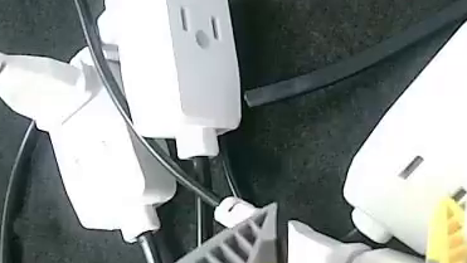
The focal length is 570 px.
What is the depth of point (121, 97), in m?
0.172
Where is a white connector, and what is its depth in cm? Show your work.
Location: (165, 16)
Opposite edges: (121, 62), (234, 44)
Span in the image = √((234 - 121)² + (62 - 44)²) = 114 px
Physical span ≈ 3.1 cm
Distance from the camera = focal length × physical span / span in the image = 570 × 3.1 / 114 = 15.5 cm
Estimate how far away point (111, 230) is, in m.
0.194
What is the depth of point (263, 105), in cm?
17.4
